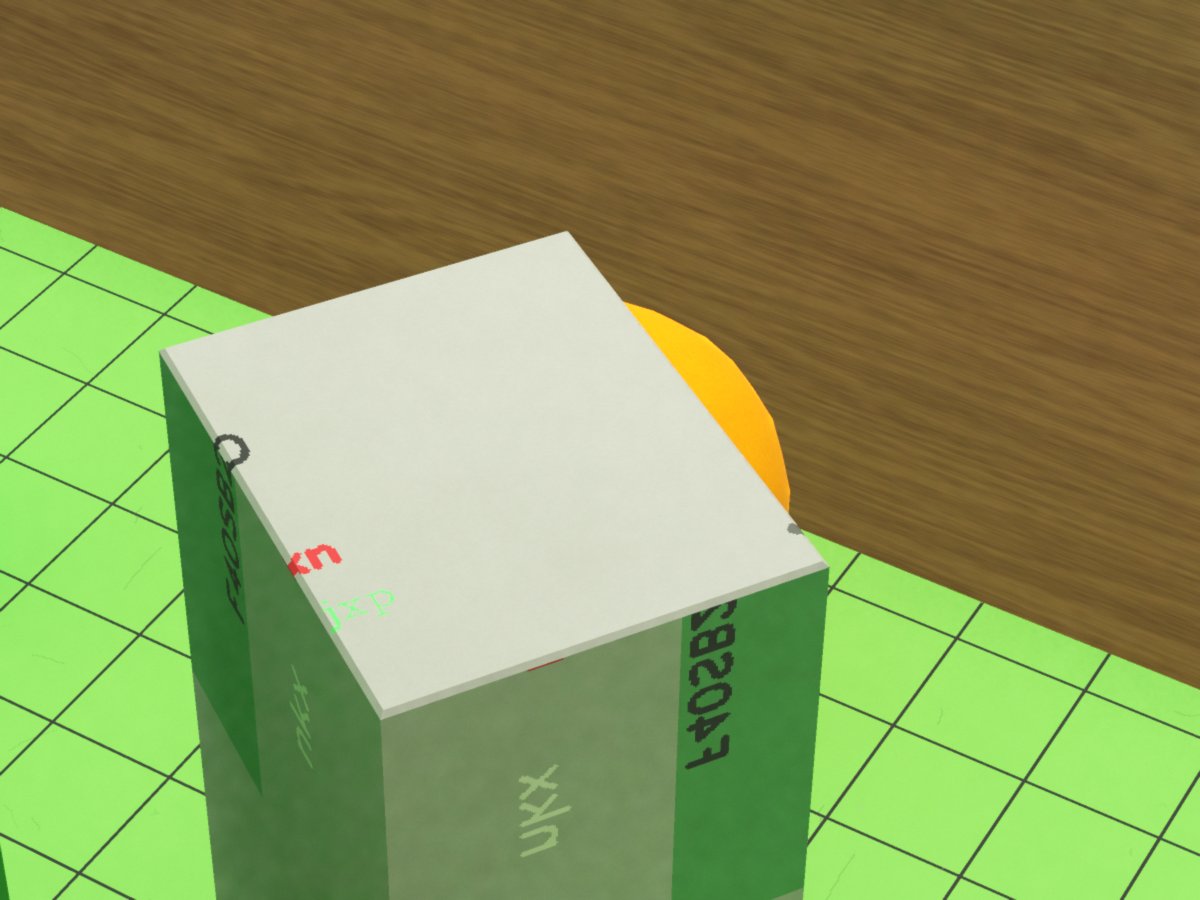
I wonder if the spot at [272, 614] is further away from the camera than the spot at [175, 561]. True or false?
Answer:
false
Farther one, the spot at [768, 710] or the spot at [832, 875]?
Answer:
spot at [832, 875]
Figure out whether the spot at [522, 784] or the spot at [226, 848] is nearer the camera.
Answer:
spot at [522, 784]
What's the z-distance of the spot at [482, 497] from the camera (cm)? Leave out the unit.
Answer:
45.7
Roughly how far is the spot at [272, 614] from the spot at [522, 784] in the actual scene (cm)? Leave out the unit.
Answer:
4.6
